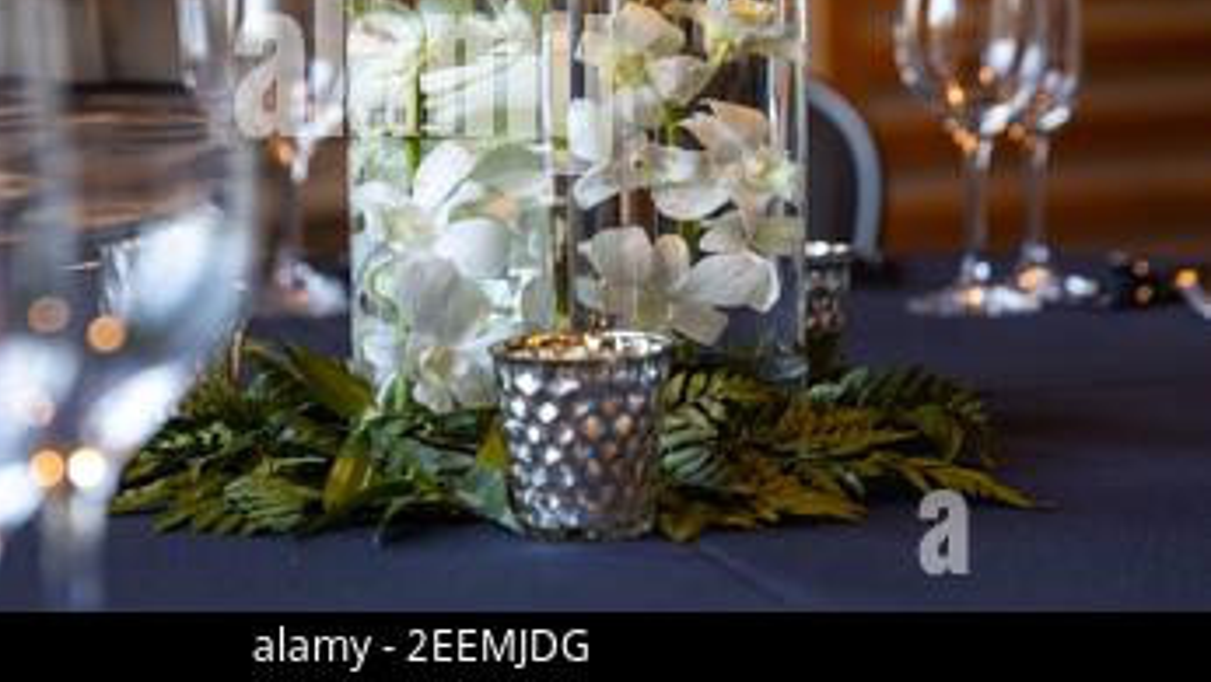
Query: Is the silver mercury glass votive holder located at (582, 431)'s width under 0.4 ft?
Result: Yes.
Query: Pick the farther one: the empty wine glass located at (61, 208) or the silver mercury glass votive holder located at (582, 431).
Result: The silver mercury glass votive holder.
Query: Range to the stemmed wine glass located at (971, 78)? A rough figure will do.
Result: 7 ft.
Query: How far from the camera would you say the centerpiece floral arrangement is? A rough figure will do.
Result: 5 ft.
